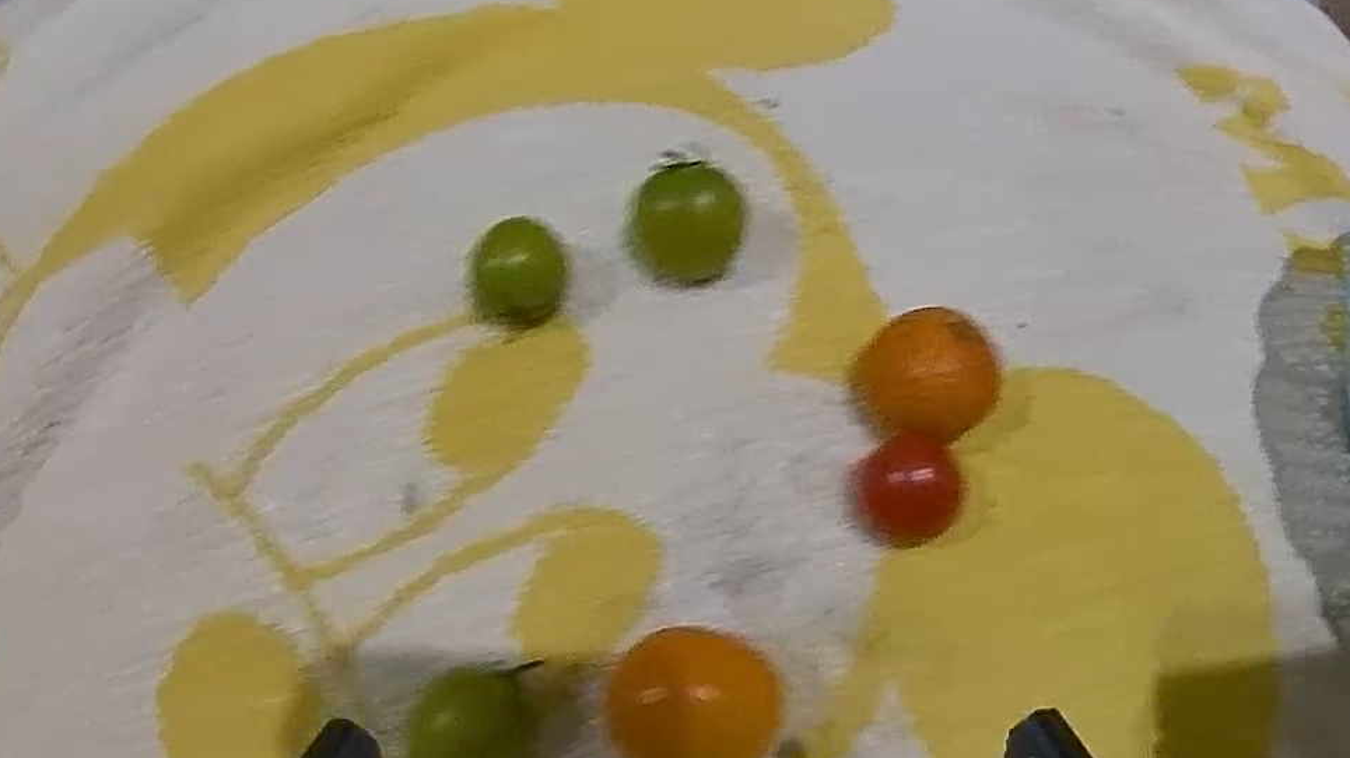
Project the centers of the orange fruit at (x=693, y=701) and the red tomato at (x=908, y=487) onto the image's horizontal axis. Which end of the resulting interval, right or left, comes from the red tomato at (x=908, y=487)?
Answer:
right
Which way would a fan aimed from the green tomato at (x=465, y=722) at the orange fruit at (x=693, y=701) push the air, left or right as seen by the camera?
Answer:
right
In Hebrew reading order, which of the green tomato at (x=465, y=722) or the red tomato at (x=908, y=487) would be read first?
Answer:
the red tomato
